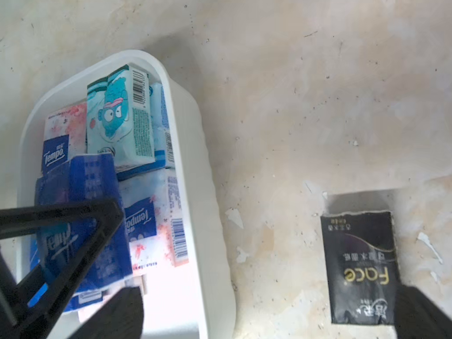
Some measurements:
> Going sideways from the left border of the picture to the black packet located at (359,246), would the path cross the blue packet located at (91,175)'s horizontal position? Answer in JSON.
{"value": "yes"}
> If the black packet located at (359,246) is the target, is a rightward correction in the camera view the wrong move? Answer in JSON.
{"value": "no"}
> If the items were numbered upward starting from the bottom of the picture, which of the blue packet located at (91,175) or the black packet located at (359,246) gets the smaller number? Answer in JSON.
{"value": "the black packet"}
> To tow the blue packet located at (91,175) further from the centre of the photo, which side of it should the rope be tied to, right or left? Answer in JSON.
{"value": "left"}
